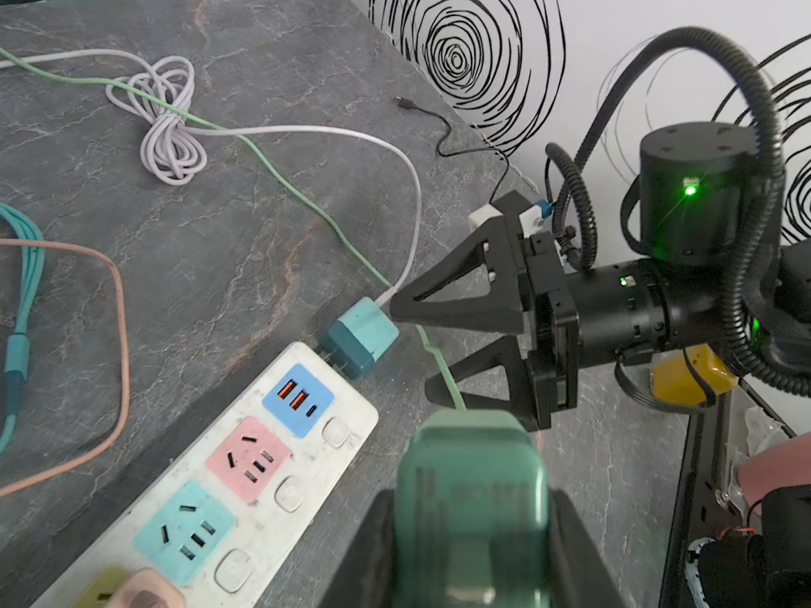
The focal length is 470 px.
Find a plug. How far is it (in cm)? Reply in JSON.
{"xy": [362, 334], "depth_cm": 35.2}
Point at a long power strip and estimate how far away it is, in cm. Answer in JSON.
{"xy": [219, 520], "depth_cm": 24.7}
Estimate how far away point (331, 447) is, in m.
0.30
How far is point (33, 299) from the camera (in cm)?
26.9
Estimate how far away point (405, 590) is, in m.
0.08
